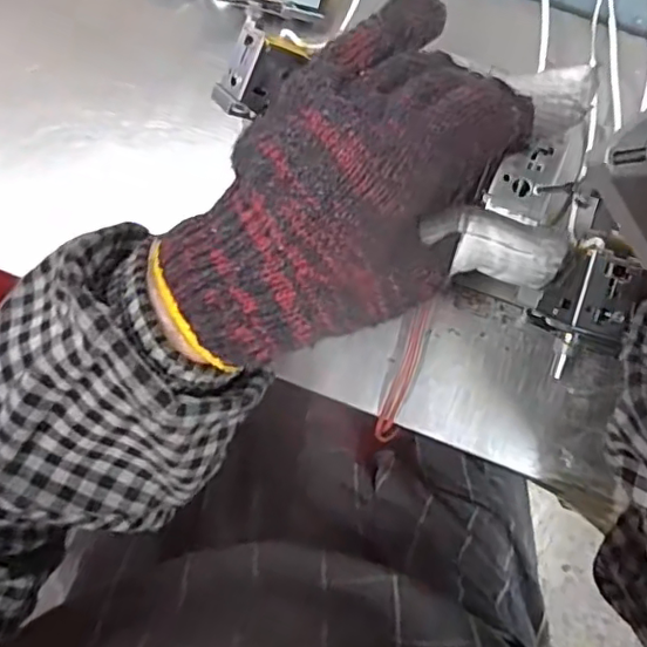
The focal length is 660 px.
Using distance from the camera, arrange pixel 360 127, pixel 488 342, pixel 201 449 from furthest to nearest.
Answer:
pixel 488 342 → pixel 201 449 → pixel 360 127

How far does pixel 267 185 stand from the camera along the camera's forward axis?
0.22 metres

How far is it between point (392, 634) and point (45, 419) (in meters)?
0.19

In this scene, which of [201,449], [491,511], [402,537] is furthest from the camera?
[491,511]

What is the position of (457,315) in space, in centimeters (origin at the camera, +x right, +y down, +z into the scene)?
(6.6, -0.5, 32.1)

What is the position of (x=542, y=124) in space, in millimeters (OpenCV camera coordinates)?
(77, -69, 217)

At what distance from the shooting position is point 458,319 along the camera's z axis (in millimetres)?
321

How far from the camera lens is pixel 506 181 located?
23.8cm

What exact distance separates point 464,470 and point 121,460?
0.36 m

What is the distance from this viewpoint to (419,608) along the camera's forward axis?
1.200 ft

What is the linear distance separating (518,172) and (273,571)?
0.26 metres

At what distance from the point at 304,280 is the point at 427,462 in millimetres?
360

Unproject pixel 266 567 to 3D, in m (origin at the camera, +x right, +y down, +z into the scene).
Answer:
(-0.028, 0.125, 0.388)

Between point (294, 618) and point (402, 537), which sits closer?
point (294, 618)

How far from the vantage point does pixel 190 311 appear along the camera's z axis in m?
0.23

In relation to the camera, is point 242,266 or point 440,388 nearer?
point 242,266

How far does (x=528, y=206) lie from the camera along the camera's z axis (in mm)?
237

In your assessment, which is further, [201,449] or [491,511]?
[491,511]

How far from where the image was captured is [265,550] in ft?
1.32

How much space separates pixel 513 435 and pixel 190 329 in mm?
170

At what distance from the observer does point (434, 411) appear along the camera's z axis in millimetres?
326

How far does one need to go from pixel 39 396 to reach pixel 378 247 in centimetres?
13.0

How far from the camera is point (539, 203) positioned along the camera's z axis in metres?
0.24
